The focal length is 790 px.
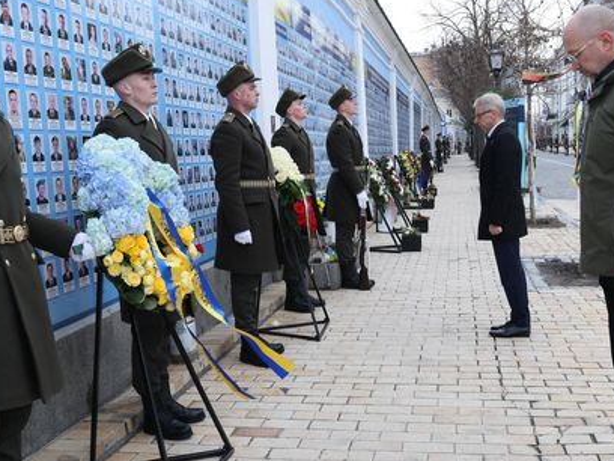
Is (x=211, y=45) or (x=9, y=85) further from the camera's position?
(x=211, y=45)

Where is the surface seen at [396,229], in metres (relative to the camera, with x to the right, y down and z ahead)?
(1.49, -0.01, 13.12)

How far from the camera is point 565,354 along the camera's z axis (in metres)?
6.02

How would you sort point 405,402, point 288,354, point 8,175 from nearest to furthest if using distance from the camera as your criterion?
point 8,175
point 405,402
point 288,354

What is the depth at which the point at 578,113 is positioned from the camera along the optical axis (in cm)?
1223

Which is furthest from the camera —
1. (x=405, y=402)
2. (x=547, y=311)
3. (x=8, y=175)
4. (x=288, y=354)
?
(x=547, y=311)

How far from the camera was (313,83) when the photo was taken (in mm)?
12335

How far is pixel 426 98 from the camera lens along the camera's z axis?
48912mm

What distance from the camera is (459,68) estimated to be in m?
37.6

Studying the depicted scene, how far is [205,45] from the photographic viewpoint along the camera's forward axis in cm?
722

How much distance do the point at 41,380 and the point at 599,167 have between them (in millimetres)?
2480

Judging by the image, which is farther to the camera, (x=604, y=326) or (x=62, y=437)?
(x=604, y=326)

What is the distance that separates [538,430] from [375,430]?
933mm

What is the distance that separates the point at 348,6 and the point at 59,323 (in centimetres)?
1367

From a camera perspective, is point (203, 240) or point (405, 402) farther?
point (203, 240)

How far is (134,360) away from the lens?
4.41m

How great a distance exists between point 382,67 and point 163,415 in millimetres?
20595

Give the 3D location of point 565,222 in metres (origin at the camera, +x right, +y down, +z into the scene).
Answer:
(5.17, -0.16, 15.78)

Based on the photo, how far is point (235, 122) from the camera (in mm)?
5759

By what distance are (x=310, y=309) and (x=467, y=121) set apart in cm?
3632

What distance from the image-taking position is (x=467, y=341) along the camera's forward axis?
6620 millimetres

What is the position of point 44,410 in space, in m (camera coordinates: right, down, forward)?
(-1.42, 0.97, 4.21)

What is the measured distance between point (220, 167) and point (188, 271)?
196 centimetres
